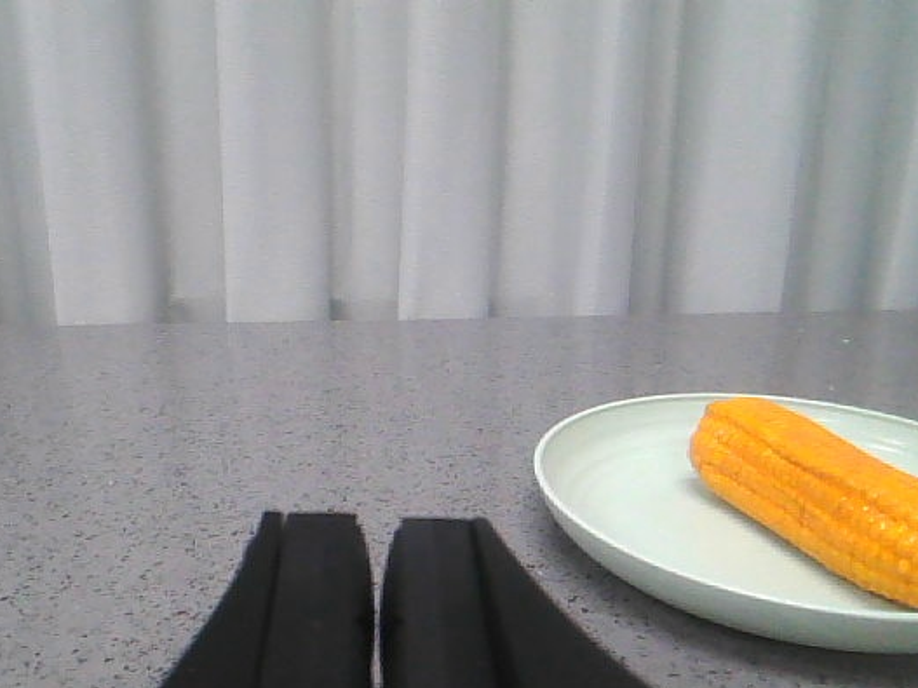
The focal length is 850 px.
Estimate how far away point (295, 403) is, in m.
0.519
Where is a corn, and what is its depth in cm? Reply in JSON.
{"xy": [850, 509], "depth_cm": 30.2}
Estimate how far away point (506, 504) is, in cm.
38.0
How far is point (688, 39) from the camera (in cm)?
65.9
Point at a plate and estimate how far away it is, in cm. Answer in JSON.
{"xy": [621, 486], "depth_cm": 38.1}
